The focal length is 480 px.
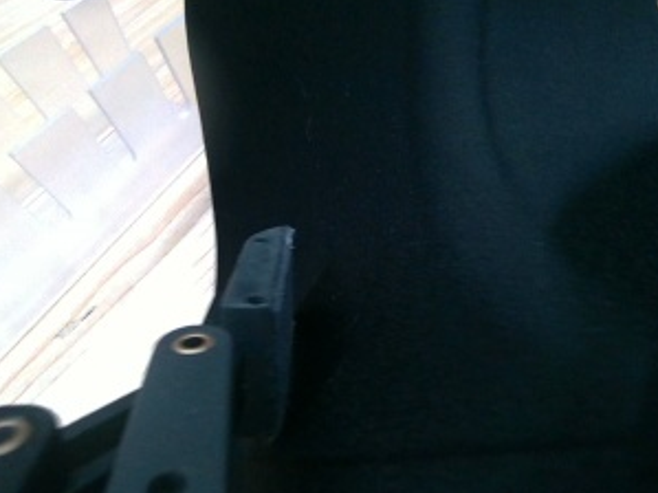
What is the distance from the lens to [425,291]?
97 millimetres

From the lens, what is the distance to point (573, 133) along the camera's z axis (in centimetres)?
13.4

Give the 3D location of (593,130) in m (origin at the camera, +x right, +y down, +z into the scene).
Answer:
(0.073, -0.032, 0.134)

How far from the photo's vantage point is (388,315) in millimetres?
96

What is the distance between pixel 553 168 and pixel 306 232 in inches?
2.54

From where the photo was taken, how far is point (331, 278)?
0.110 meters

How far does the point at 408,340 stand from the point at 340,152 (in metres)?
0.066

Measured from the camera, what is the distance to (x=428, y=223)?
0.108m

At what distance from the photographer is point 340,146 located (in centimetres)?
14.0

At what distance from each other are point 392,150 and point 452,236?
0.119 feet

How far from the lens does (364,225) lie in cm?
11.8

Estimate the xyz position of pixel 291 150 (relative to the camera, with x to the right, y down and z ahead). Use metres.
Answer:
(-0.012, -0.030, 0.149)

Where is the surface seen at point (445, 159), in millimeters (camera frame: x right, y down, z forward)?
(29, -22, 120)

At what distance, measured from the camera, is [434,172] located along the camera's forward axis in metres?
0.117

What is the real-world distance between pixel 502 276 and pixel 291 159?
7.6 centimetres

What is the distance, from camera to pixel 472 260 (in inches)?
3.90
